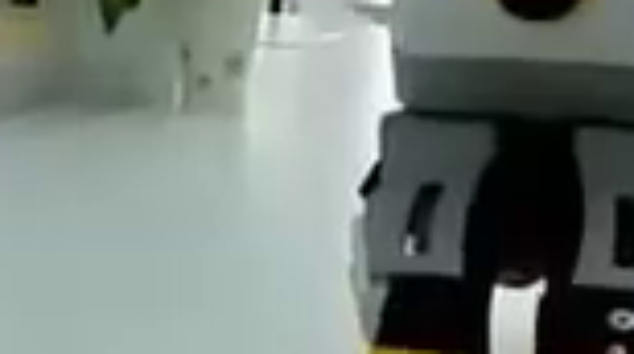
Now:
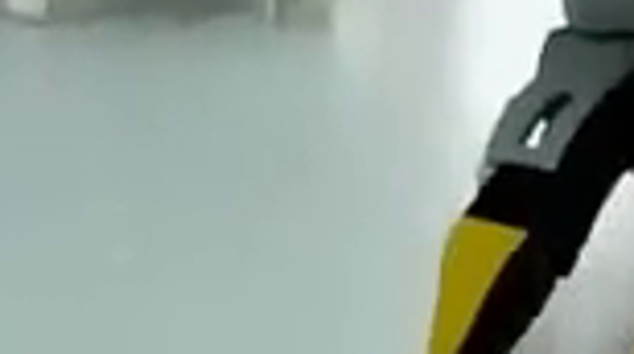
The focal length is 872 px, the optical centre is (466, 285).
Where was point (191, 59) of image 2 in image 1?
[100, 152]
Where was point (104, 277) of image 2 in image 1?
out of view
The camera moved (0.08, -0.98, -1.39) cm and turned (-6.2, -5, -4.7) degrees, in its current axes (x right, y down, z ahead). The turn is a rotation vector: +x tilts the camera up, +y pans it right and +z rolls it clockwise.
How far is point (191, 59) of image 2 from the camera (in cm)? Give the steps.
Same point in image 1: (100, 152)
Lens distortion: too large to triangulate
Depth ≈ 51.4 cm
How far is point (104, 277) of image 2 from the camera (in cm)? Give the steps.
Same point in image 1: out of view, so can't triangulate
Depth ≈ 26.7 cm
